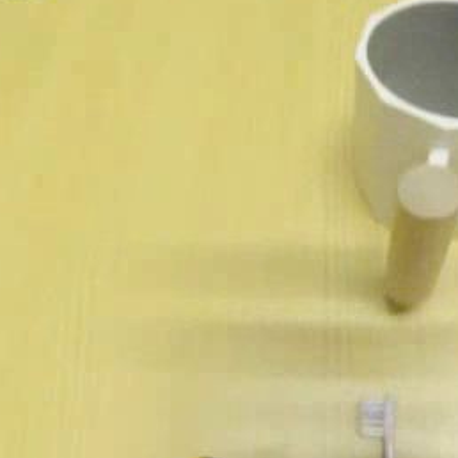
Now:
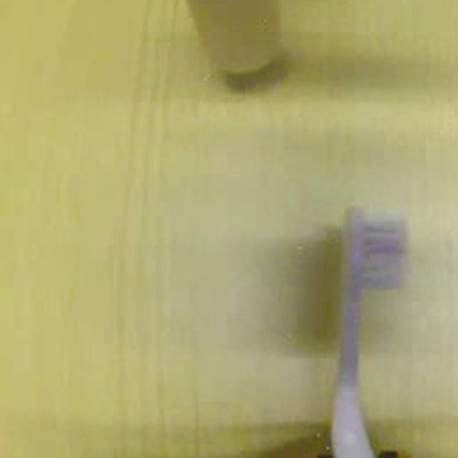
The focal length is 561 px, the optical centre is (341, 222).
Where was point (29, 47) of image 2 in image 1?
[227, 270]
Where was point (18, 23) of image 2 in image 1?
[215, 251]
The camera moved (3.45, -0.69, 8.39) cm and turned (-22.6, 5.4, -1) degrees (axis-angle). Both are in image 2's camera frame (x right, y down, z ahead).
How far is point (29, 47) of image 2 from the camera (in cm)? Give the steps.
Match in image 1: (227, 270)
Lens distortion: too large to triangulate
Depth by eye ≈ 18.0 cm
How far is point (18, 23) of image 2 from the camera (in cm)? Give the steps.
Match in image 1: (215, 251)
Lens distortion: too large to triangulate
Depth by eye ≈ 18.2 cm
